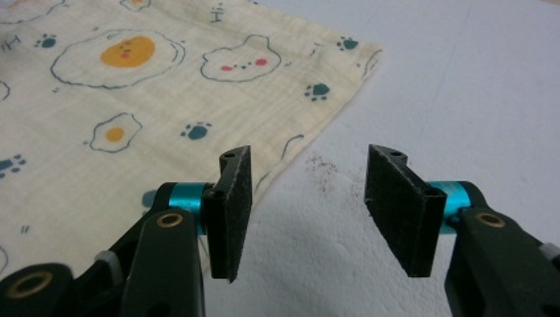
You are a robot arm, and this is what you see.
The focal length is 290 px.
Prompt: please estimate depth for the spot at pixel (259,38)
I need it in m. Just the number.
Response: 0.227

Prompt: From the spot at pixel (35,33), how far is the spot at pixel (259,38) in m? Just the number.
Response: 0.176

Prompt: Measure how far the spot at pixel (151,266) and the spot at pixel (167,16) are from each other. I need it in m. Just the number.
Response: 0.247

Prompt: When you look at this picture and think about how far things are from the camera, which would you say is nearer, the spot at pixel (151,266) or the spot at pixel (167,16)?
Response: spot at pixel (151,266)

Prompt: How far is the spot at pixel (555,200) away from the spot at pixel (93,172) in m? Just the number.
Response: 0.245

Prompt: What depth would a depth sensor at the camera report for the spot at pixel (555,200) in m? Just the number.
Response: 0.150

Prompt: Check whether the distance from the camera to the spot at pixel (35,33) is below 0.1 m. Answer yes or no.
Response: no

Prompt: does the camera sit more than 0.1 m from the spot at pixel (93,172)
Answer yes or no.
Response: yes

